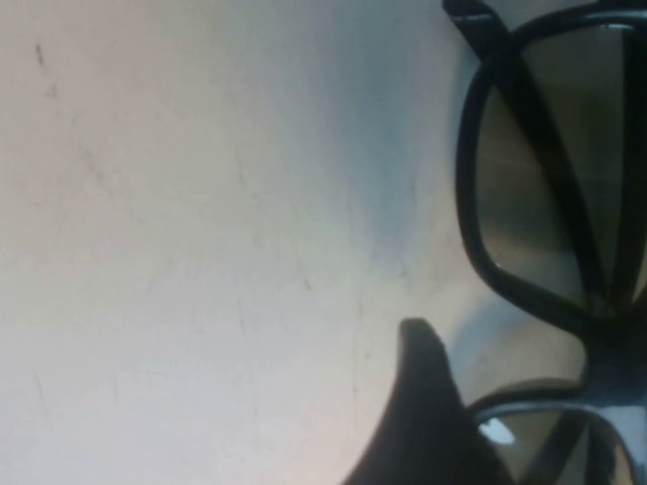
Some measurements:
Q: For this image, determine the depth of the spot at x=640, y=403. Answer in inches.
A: Approximately 4.6 in.
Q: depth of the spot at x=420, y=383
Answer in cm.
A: 9.6 cm, roughly.
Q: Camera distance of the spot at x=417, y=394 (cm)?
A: The spot at x=417, y=394 sits about 9.2 cm away.
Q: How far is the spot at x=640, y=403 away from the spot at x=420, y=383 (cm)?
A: roughly 5.1 cm
